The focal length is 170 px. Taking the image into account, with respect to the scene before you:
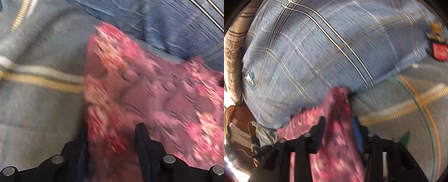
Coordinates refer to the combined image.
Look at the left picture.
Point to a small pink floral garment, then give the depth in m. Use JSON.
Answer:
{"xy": [164, 108], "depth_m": 0.162}

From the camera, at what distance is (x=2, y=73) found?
0.416 feet

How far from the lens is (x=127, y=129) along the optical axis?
5.10 inches

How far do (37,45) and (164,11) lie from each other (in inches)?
5.90

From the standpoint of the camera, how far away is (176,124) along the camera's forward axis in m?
0.16

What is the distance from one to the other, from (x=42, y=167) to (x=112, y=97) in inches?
3.26

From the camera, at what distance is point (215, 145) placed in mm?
177

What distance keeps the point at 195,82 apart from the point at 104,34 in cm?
13.7

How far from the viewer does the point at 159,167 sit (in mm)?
76

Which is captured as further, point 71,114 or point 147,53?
point 147,53

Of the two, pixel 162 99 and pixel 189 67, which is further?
pixel 189 67

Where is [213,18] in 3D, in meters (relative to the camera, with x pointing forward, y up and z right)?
(0.168, 0.091, 0.129)

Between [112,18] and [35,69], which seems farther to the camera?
[112,18]

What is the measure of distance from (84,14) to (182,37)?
5.25 inches

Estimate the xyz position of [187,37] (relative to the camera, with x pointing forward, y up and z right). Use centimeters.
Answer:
(19.9, 7.2, 10.1)

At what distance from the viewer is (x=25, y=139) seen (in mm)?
123

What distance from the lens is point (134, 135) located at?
0.13m

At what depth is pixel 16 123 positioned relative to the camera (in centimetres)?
12.4
